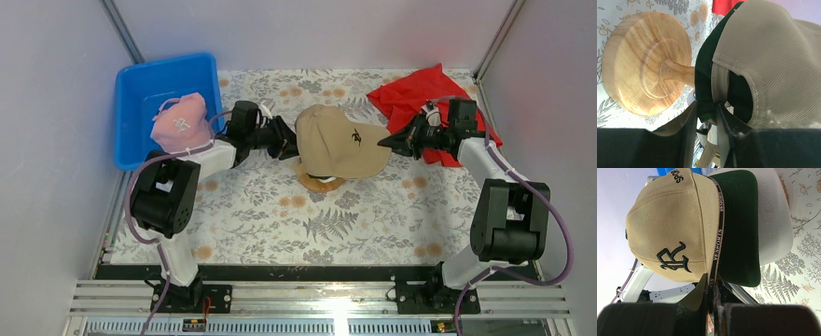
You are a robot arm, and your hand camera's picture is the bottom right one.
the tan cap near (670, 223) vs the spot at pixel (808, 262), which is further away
the spot at pixel (808, 262)

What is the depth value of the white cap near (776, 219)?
approx. 16.2 cm

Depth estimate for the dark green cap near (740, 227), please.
approx. 17.4 cm

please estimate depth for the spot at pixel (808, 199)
approx. 20.2 cm

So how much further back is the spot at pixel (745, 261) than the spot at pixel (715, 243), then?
approx. 6.0 cm

